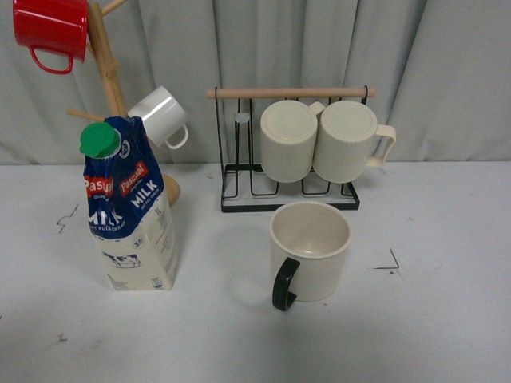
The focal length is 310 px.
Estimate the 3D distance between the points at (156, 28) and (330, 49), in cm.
26.4
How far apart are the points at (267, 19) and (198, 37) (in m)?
0.103
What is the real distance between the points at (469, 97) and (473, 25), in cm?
10.9
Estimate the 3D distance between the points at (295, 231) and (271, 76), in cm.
25.6
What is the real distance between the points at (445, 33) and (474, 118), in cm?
16.6
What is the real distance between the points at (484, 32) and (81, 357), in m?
0.683
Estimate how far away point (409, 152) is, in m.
0.586
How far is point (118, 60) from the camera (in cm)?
40.2
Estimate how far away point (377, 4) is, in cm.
43.6
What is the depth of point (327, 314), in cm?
37.0
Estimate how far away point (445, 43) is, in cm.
48.3
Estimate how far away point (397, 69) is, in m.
0.508
